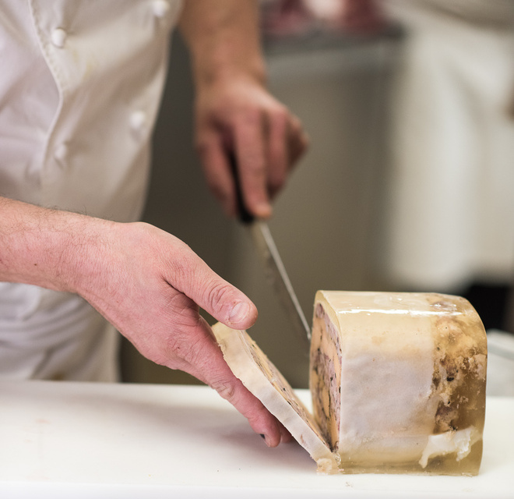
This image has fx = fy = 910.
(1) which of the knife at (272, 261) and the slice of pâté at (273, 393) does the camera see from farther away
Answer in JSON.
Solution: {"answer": "knife"}
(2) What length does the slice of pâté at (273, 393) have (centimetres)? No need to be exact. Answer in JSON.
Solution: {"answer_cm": 10}
